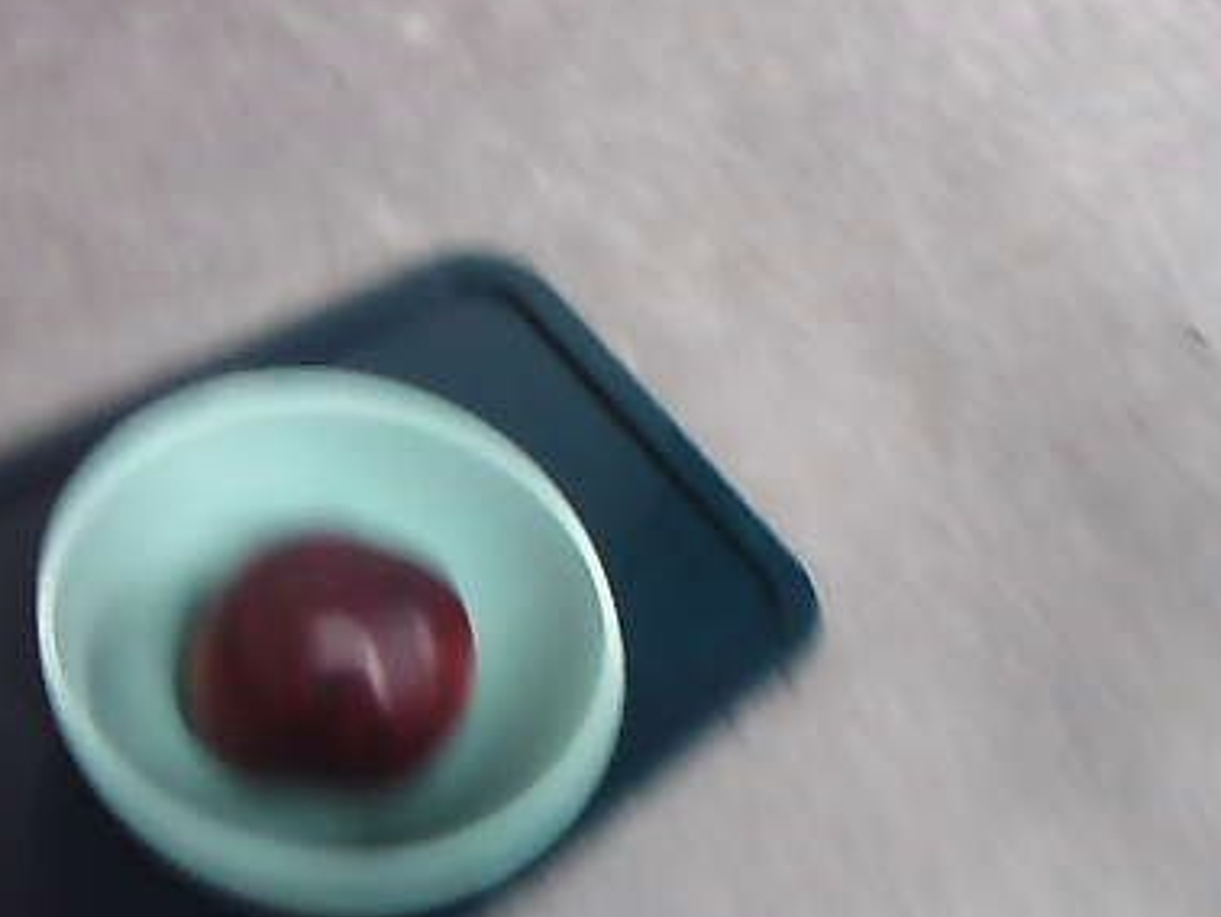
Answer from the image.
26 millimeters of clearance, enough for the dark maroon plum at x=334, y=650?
no
